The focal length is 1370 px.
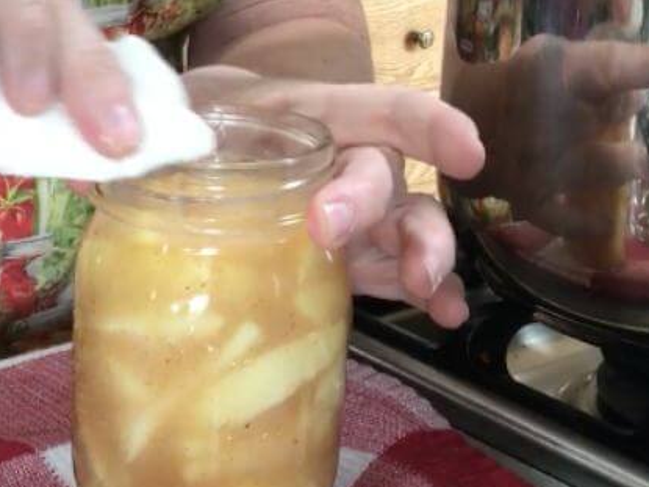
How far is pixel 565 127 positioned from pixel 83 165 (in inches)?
7.4

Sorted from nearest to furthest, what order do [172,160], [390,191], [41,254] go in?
[172,160]
[390,191]
[41,254]

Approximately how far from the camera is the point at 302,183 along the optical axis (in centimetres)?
42

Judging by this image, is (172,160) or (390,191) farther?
(390,191)

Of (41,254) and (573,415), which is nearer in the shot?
(573,415)

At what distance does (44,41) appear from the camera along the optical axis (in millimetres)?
343

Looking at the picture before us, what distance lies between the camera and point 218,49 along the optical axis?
76 cm

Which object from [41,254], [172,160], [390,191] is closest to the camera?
[172,160]

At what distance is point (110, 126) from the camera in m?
0.36

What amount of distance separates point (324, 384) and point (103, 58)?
0.14 metres

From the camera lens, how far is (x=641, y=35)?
0.45 meters

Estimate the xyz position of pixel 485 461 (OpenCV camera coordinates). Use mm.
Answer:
(58, 78, 501)

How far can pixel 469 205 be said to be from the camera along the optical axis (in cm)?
53

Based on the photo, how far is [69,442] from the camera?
0.51 meters

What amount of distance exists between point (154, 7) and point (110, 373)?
31 cm

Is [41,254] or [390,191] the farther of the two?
[41,254]

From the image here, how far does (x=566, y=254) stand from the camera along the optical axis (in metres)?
0.49

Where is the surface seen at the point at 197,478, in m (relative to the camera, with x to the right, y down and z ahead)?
(-0.04, 0.07, 0.42)

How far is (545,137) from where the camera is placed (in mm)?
488

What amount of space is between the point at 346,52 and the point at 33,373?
0.87 ft

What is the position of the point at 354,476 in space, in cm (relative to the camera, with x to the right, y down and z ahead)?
(1, 8, 49)

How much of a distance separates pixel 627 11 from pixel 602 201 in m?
0.07

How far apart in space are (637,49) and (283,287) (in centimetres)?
14
